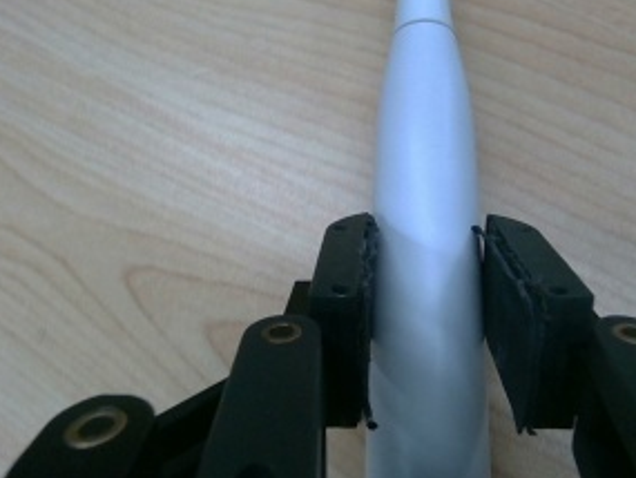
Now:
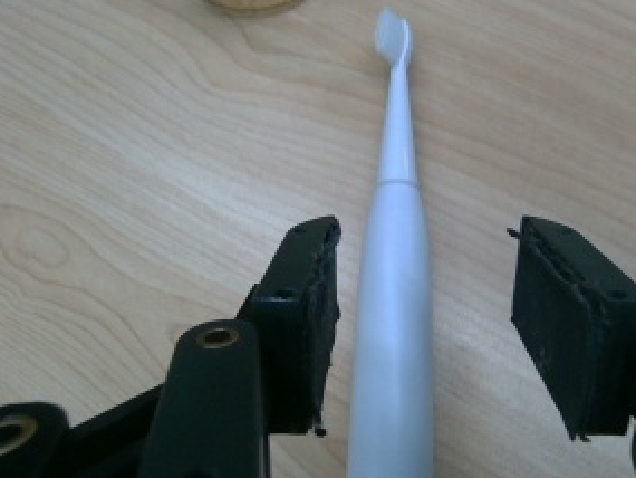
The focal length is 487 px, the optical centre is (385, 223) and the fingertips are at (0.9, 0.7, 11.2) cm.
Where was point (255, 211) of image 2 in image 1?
[228, 117]
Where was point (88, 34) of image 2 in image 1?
out of view
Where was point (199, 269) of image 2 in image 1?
[159, 194]
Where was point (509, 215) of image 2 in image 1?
[563, 109]
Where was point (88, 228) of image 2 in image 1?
[11, 149]
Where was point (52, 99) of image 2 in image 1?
out of view
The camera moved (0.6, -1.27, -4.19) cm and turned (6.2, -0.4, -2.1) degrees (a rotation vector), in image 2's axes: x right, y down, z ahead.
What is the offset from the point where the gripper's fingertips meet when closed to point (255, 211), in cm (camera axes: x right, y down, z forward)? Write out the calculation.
Same point in image 1: (228, 117)
Lens distortion: small
With the camera's turn undone = (228, 117) rotated by (-6.2, 0.4, 2.1) degrees = (237, 166)
Disparity in y = 166 - 211 = -45 px
Pixels from centre = 166 - 223 = -57 px
Depth = (focal length * move down - pixels from centre * move ahead) / disparity = (487 * (-1.27) - (-57) * (-4.19)) / (-45) = (-618.49 - 238.83) / (-45) = -857.32 / (-45) = 19.1 cm
Right of the camera = (x - centre x) * depth / focal length = (255 - 385) * 19.1 / 487 = -5.1 cm
Down from the camera = (y - centre y) * depth / focal length = (211 - 223) * 19.1 / 487 = -0.5 cm
Offset = (right, down, depth) - fingertips = (-5.1, -0.5, 19.1) - (0.9, 0.7, 11.2) = (-6.0, -1.2, 7.9) cm
If I closed now, would that point be between the fingertips? no
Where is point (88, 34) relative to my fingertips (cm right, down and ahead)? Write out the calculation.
Same point in image 1: out of view, so can't triangulate
Estimated depth ≈ 23.0 cm
Right of the camera ≈ -14.2 cm
Down from the camera ≈ -9.0 cm
Offset = (right, down, depth) - fingertips = (-14.2, -9.0, 23.0) - (0.9, 0.7, 11.2) = (-15.1, -9.7, 11.8) cm
If I closed now, would that point be between the fingertips? no
